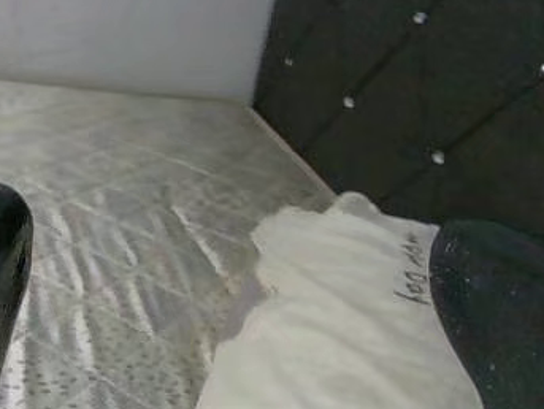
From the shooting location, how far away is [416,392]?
0.50 meters

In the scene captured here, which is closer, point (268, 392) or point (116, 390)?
point (268, 392)

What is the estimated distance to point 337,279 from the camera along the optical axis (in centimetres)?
63.5

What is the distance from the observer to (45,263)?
781mm

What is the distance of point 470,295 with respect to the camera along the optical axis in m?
0.10

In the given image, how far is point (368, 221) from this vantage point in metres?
0.76

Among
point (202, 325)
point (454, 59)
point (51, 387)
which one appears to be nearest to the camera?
point (51, 387)

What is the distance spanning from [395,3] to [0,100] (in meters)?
0.76

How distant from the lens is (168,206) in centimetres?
99.9

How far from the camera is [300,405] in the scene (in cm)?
48.5

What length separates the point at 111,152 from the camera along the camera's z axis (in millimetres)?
1123

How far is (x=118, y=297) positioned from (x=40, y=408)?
0.649 feet

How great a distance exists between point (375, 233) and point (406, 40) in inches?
16.78

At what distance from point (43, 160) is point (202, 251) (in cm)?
33.2

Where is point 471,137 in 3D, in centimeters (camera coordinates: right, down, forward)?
(26.6, -9.1, 90.5)

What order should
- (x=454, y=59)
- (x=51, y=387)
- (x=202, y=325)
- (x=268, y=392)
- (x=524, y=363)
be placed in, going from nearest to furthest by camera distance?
(x=524, y=363)
(x=268, y=392)
(x=51, y=387)
(x=202, y=325)
(x=454, y=59)

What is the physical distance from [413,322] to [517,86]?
407mm

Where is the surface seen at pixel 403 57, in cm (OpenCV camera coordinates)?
(20.4, -23.0, 103.6)

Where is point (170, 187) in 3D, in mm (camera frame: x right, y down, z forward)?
(-169, -28, 1058)

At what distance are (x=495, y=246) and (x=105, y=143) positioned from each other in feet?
3.66

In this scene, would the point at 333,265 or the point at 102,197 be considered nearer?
the point at 333,265

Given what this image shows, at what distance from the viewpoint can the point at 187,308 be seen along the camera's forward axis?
779 millimetres
